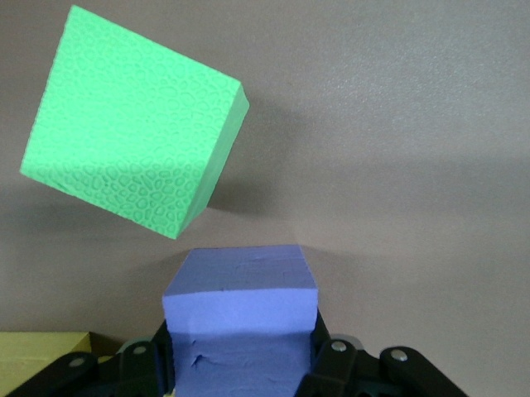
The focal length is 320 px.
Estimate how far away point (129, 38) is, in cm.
10.3
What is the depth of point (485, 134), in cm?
16.8
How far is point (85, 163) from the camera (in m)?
0.109
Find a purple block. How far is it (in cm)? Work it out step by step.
Pixel: (240, 305)
Endpoints: (166, 321), (315, 321)
Size in the image = 315 - 166 = 149 px
Physical size ~ 5.8 cm
Depth = focal length * physical size / size in the image = 320 * 5.8 / 149 = 12.5 cm
